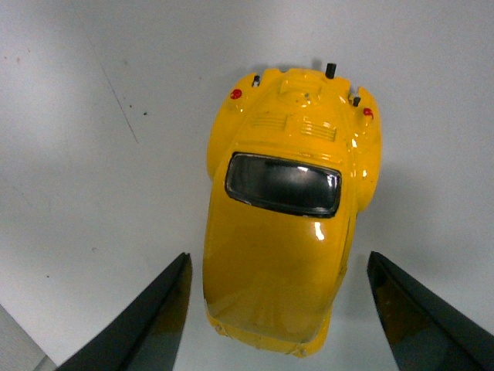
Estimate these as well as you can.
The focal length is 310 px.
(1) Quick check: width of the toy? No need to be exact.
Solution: Close to 37 mm.
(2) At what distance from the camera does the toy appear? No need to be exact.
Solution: About 72 mm from the camera.
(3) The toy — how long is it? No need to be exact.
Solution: I'd say 82 mm.
